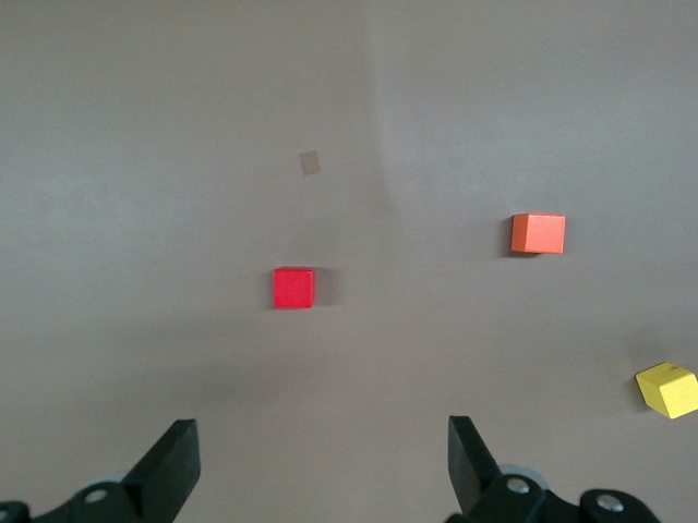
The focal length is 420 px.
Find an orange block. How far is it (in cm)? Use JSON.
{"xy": [539, 231], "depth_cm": 53.0}
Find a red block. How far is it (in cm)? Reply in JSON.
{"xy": [295, 282], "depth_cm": 53.5}
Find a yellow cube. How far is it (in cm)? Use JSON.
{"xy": [668, 386], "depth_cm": 54.6}
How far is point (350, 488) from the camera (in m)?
0.603
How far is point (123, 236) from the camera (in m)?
0.568
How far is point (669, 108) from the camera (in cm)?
56.0
